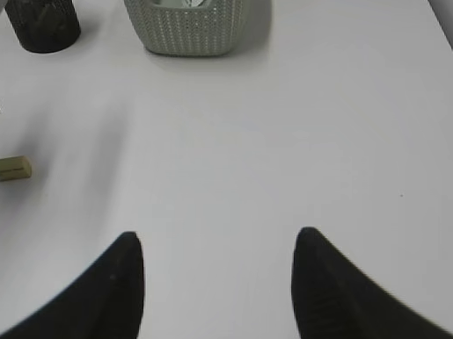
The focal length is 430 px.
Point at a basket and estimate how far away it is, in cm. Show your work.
Location: (183, 18)
Endpoints: (129, 18), (246, 18)
Size in the image = 246 − 129 = 117 px
True size ≈ 13.4 cm
Depth = focal length × true size / size in the image = 430 × 13.4 / 117 = 49.2 cm
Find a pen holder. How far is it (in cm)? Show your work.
Location: (42, 15)
Endpoints: (11, 22), (72, 3)
Size in the image = √((72 − 11)² + (22 − 3)²) = 64 px
True size ≈ 7.5 cm
Depth = focal length × true size / size in the image = 430 × 7.5 / 64 = 50.4 cm
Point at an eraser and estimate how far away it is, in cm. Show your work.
Location: (10, 167)
Endpoints: (9, 157), (12, 179)
Size in the image = √((12 − 9)² + (179 − 157)²) = 22 px
True size ≈ 2.2 cm
Depth = focal length × true size / size in the image = 430 × 2.2 / 22 = 43.0 cm
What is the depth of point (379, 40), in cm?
53.4
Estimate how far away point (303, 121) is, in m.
0.455
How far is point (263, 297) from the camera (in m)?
0.340
